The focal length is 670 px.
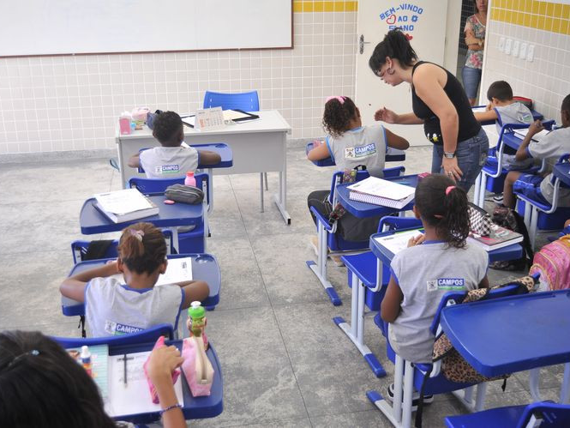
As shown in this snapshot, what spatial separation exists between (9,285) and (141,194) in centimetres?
150

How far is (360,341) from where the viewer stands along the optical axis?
3650mm

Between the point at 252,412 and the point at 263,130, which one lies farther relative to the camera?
the point at 263,130

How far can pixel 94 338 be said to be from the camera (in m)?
2.16

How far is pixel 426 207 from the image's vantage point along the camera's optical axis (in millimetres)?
2614

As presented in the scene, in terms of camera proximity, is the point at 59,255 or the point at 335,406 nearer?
the point at 335,406

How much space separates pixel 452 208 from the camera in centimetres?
258

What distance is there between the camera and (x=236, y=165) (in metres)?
5.46

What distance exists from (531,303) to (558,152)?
98.5 inches

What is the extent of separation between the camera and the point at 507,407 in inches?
89.2

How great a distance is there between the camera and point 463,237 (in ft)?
8.58

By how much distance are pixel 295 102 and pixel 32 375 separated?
264 inches

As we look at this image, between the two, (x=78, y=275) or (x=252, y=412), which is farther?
(x=252, y=412)

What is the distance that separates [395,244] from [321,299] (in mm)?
1384

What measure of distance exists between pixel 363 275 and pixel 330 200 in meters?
1.04

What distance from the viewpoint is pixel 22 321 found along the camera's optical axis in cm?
404

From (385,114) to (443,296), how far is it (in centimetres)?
217

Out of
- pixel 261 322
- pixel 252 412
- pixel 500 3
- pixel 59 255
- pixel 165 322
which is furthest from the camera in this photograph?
pixel 500 3

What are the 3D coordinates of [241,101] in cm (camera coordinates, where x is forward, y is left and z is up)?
(610, 40, 102)

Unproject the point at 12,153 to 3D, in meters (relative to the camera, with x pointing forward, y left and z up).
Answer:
(7.31, 2.98, 0.66)

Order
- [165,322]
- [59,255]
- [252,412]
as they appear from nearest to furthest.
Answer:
[165,322] < [252,412] < [59,255]

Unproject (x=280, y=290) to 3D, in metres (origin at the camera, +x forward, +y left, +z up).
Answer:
(4.40, 0.03, -0.50)

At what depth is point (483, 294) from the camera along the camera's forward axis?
2.38m
